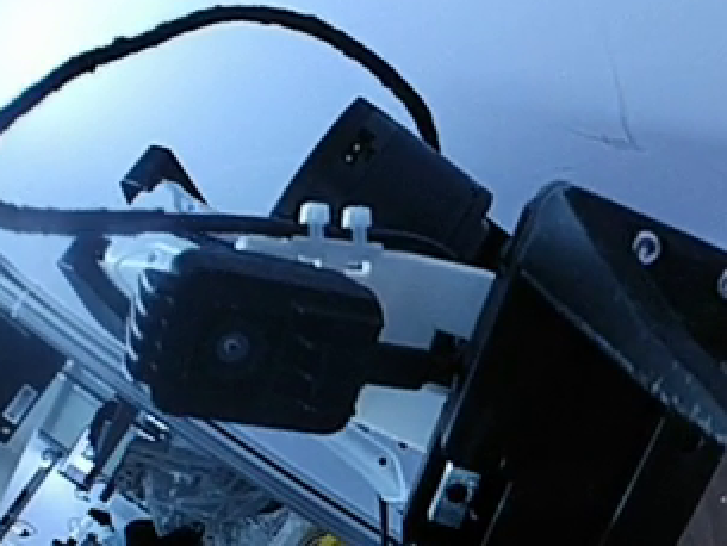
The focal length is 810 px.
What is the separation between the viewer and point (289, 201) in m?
0.25

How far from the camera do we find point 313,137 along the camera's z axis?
2.343 feet

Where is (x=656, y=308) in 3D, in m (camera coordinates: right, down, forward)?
(0.051, 0.006, 0.135)

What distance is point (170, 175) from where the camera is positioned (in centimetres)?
47.3

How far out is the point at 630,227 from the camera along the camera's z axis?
0.16 metres

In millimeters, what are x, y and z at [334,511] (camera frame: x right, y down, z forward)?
(-35, 255, 850)

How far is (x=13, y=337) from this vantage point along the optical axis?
92.8 centimetres

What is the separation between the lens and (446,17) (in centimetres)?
65.6

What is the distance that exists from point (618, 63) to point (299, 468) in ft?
1.70

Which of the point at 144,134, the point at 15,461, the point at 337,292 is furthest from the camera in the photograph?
the point at 15,461

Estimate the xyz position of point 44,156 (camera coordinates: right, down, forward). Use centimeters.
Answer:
(-32.3, -12.1, 77.2)

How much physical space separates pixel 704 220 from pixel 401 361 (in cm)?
56.5

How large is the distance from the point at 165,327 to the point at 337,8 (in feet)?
1.82

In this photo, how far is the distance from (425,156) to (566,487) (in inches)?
4.66

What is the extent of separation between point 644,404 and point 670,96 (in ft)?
1.75

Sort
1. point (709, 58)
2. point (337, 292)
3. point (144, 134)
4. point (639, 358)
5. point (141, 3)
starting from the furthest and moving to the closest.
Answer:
point (144, 134) → point (141, 3) → point (709, 58) → point (337, 292) → point (639, 358)

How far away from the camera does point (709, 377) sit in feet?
0.38

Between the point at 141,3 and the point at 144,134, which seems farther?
the point at 144,134

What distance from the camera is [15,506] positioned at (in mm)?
3827

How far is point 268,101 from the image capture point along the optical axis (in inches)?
27.95

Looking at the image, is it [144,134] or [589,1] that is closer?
[589,1]

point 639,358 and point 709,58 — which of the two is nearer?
point 639,358

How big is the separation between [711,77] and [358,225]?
0.51 meters
